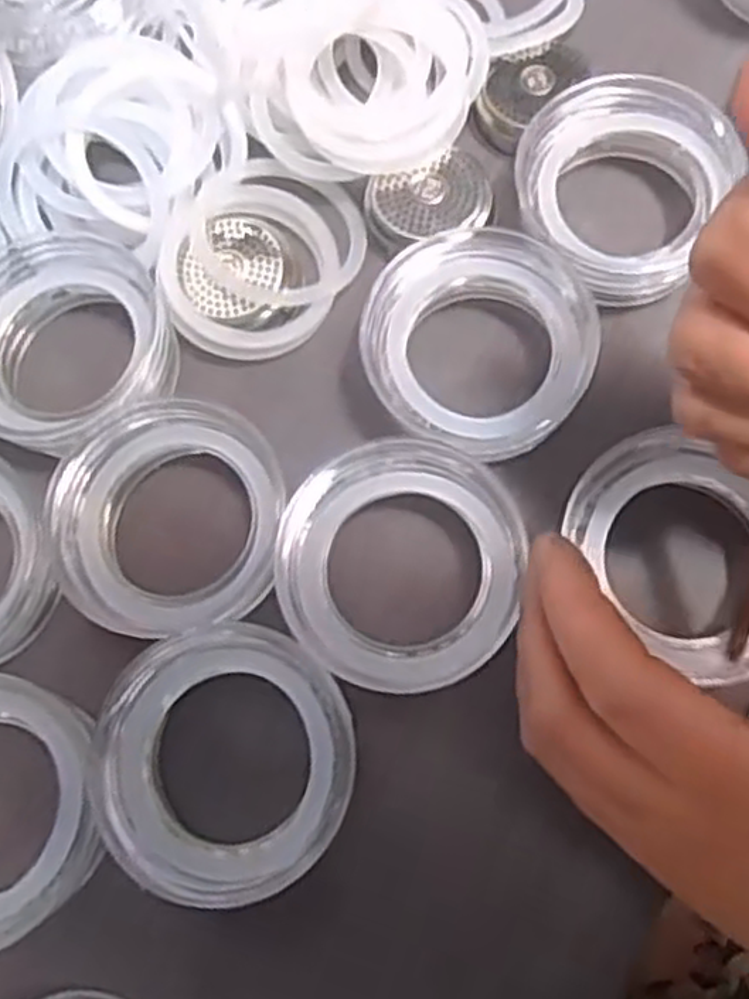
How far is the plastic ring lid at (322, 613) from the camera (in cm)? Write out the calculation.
Opposite edges: (400, 438), (400, 695)
Real span ≈ 7.5 cm
Span in the image = 695 − 438 = 257 px
Focal length ≈ 960 px
Distance = focal length × real span ÷ span in the image = 960 × 7.5 ÷ 257 = 28.0 cm
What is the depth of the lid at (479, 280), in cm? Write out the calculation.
Opposite edges: (357, 344), (600, 344)
Real span ≈ 7.6 cm
Span in the image = 600 − 357 = 243 px
Distance = focal length × real span ÷ span in the image = 960 × 7.6 ÷ 243 = 30.0 cm
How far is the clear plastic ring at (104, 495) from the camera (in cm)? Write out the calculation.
Opposite edges: (44, 508), (283, 508)
Real span ≈ 7.2 cm
Span in the image = 283 − 44 = 239 px
Distance = focal length × real span ÷ span in the image = 960 × 7.2 ÷ 239 = 28.9 cm
